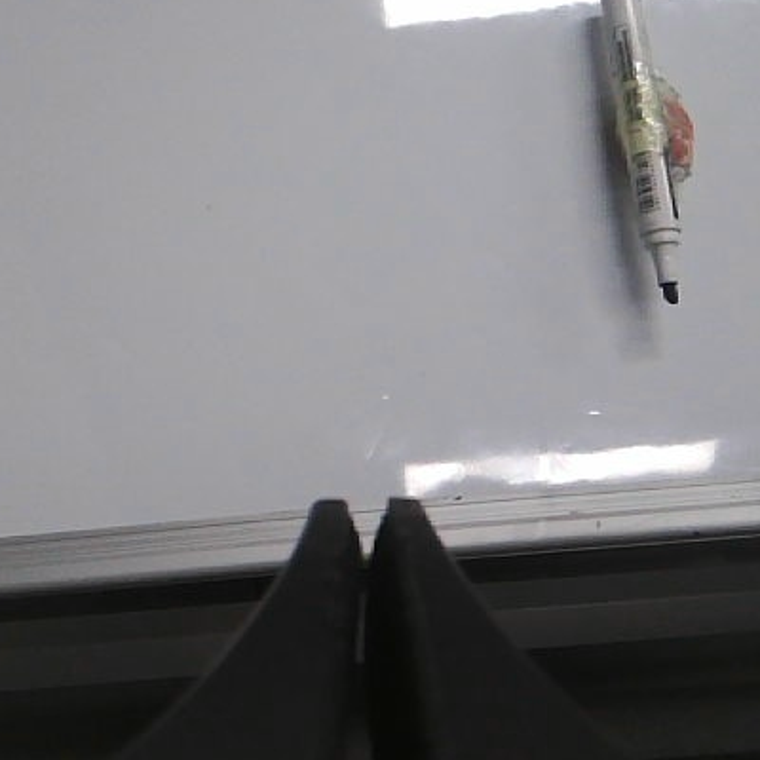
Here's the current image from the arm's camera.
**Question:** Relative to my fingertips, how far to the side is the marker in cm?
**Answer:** 10.4 centimetres to the right

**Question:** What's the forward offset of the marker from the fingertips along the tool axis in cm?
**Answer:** Approximately 26.0 centimetres

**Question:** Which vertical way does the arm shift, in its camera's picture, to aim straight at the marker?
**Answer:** Up

